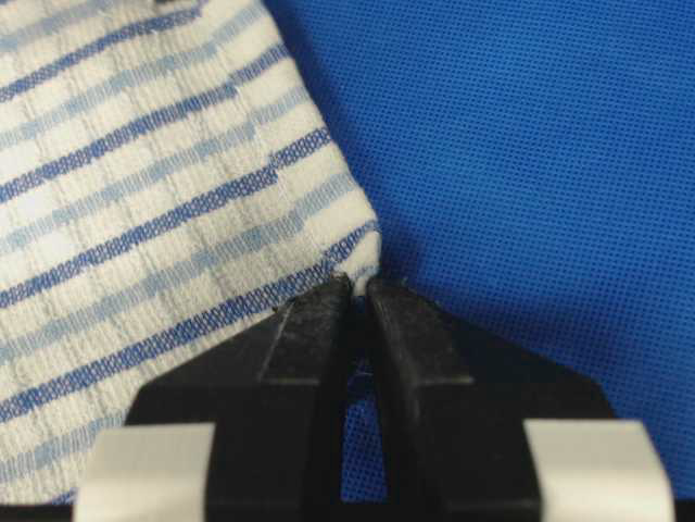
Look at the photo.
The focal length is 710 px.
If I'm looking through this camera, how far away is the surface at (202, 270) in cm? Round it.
~17cm
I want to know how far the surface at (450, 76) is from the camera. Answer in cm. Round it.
~16cm
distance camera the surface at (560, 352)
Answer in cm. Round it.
~15cm
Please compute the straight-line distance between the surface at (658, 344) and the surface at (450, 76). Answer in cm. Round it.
~7cm
